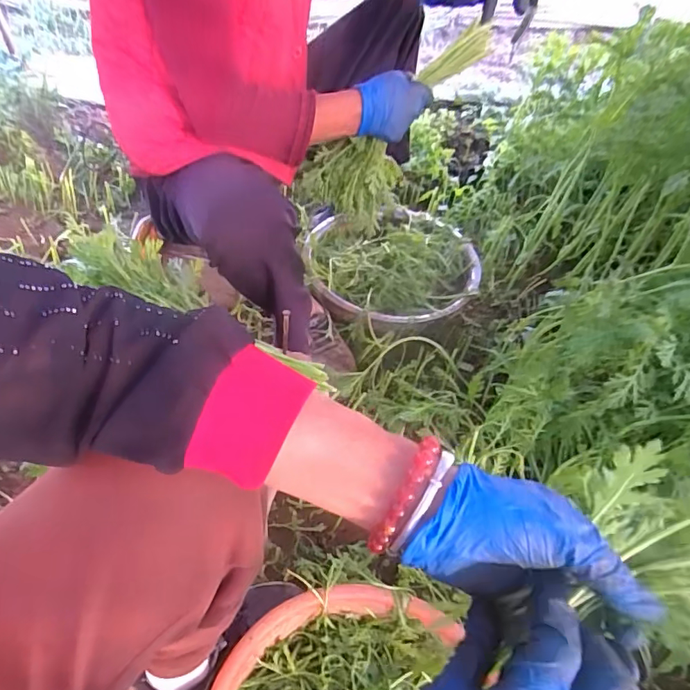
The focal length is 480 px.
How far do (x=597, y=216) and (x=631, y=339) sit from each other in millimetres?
645

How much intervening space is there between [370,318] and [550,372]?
0.313 m

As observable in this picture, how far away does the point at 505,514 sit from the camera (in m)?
0.238

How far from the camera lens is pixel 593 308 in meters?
0.706

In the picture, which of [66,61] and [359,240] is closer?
[359,240]

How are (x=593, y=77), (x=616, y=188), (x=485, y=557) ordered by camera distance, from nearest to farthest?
(x=485, y=557) → (x=616, y=188) → (x=593, y=77)

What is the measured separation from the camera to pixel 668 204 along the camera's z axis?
1.041m

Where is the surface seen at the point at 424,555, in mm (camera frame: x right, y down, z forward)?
(39, 109, 237)

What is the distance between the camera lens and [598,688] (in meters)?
0.202

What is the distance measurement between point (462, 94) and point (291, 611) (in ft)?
5.330

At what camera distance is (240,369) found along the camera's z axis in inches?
10.61

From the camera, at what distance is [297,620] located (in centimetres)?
56.0

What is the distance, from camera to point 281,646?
547 mm

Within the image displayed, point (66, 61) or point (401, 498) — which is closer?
point (401, 498)

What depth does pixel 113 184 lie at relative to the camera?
1275 millimetres

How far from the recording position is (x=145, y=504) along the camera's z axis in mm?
276

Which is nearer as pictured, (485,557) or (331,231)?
(485,557)

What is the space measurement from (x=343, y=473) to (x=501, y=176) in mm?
1337

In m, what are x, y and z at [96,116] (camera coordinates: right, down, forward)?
(-0.697, -0.606, 1.353)

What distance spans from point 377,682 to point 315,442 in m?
0.454

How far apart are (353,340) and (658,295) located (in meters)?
0.450

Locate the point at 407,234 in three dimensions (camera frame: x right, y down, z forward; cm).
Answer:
(11.6, -21.3, 111.3)

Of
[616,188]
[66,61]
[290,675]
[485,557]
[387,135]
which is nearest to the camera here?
[485,557]
